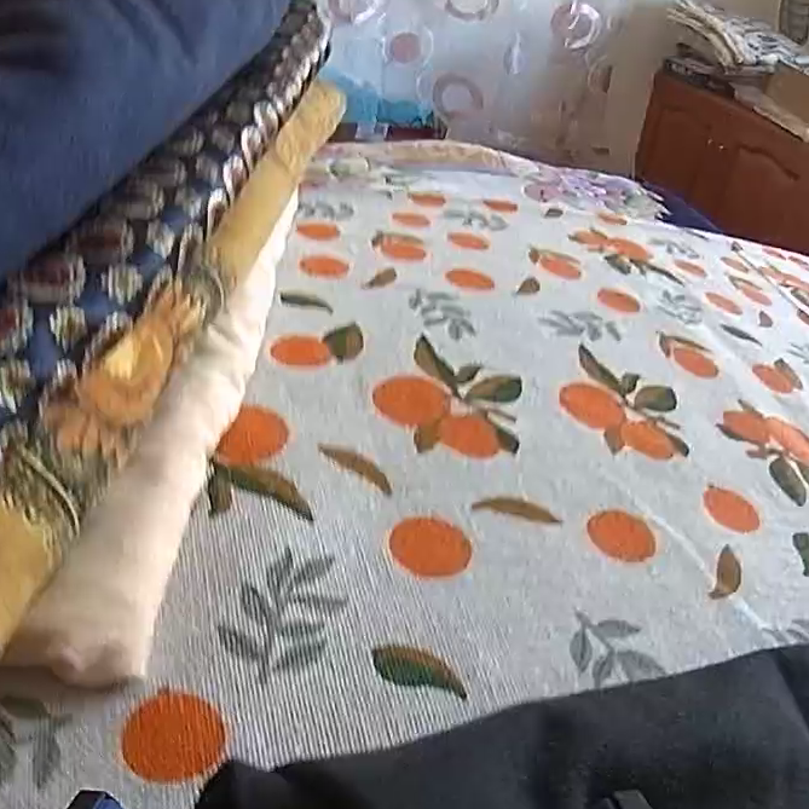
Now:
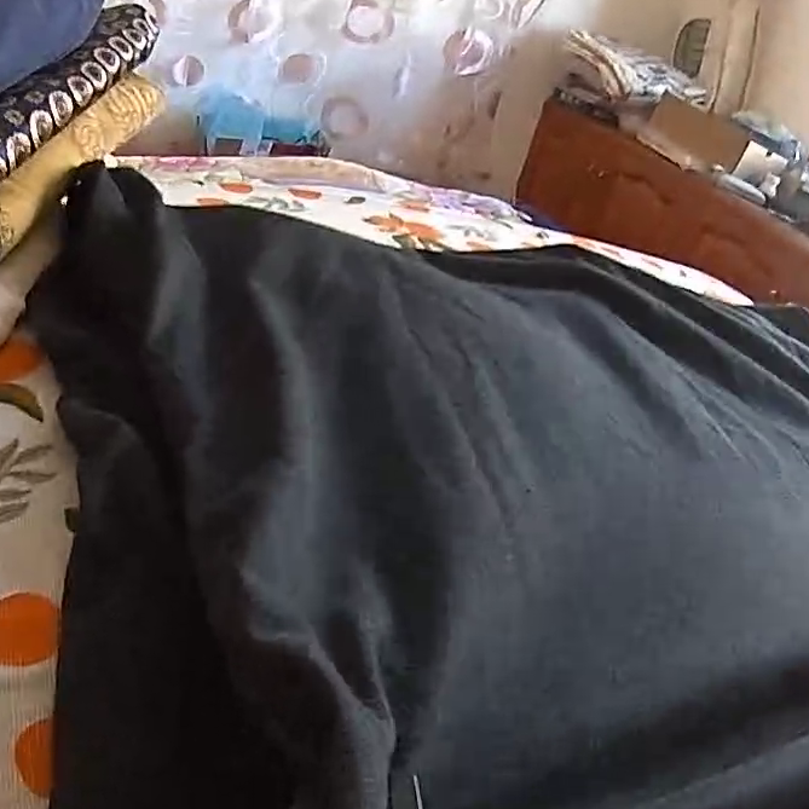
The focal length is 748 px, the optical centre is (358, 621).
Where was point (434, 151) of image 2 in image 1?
[553, 128]
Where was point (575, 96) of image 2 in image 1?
[686, 67]
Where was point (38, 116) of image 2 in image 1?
[248, 135]
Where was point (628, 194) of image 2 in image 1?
[751, 167]
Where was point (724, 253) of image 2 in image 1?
out of view
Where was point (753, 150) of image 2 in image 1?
out of view
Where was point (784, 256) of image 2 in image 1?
out of view
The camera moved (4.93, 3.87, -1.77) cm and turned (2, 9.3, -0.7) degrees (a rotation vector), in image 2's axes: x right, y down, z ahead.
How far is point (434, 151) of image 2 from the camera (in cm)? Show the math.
Same point in image 1: (553, 128)
Lens distortion: too large to triangulate
Depth by eye ≈ 182.3 cm
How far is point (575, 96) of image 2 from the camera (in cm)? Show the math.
Same point in image 1: (686, 67)
Lens distortion: too large to triangulate
Depth by eye ≈ 172.6 cm
